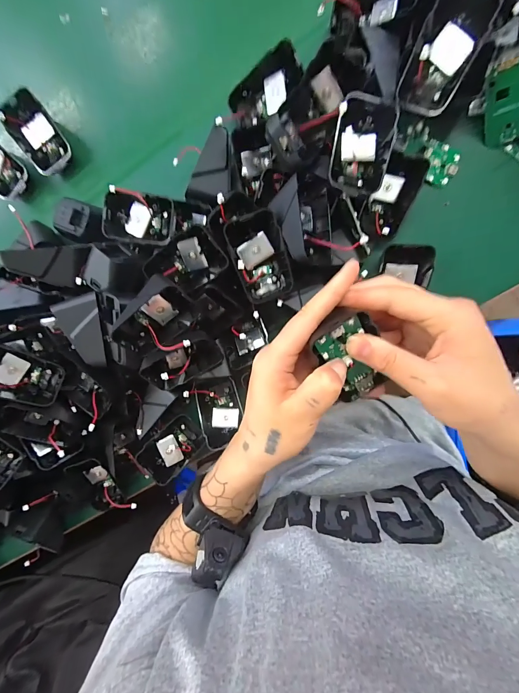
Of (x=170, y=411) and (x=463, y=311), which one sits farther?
(x=170, y=411)

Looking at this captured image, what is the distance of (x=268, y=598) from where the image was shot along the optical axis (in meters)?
0.194

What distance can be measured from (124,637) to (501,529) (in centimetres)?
27.3

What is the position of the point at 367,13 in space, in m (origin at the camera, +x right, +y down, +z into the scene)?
(0.094, -0.291, 0.299)

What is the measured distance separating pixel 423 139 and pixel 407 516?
1.065ft

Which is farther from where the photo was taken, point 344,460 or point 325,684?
point 344,460

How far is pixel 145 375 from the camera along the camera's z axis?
0.284m

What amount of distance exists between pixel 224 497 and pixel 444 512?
167 mm

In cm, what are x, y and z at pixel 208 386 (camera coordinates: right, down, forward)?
(-5.6, 4.5, 34.8)

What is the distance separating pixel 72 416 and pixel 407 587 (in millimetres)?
310

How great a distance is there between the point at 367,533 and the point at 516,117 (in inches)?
14.21

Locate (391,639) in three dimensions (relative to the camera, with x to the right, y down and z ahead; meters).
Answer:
(0.068, 0.152, 0.164)

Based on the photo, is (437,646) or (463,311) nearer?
(437,646)

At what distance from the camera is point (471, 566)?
0.194 meters

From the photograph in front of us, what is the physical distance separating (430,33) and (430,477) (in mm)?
351

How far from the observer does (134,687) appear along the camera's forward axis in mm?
174

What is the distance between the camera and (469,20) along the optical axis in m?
0.247

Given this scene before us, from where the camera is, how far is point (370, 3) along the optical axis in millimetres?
296

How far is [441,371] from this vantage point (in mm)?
196

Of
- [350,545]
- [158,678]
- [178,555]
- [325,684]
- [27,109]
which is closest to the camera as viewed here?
[325,684]

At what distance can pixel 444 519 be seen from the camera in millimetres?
233

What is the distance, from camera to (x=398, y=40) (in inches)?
11.07

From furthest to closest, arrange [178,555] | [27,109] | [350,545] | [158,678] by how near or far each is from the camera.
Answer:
[27,109]
[178,555]
[350,545]
[158,678]
